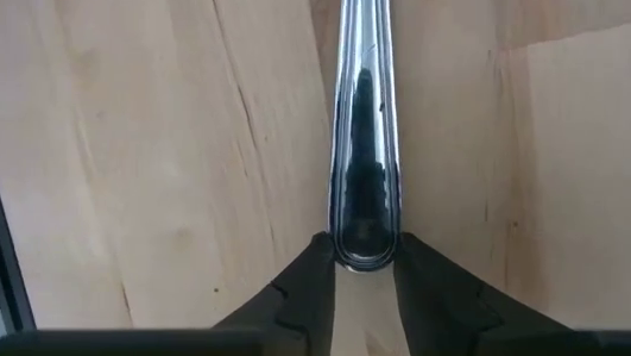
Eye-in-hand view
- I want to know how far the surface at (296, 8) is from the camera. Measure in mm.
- About 92 millimetres.
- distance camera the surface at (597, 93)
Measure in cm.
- About 7.3 centimetres.
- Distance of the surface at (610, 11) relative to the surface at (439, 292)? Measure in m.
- About 0.062 metres.
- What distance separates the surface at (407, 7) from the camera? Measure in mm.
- About 84 millimetres.
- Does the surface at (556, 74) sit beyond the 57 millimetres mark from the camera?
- Yes.
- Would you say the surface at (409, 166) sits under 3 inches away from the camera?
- No.
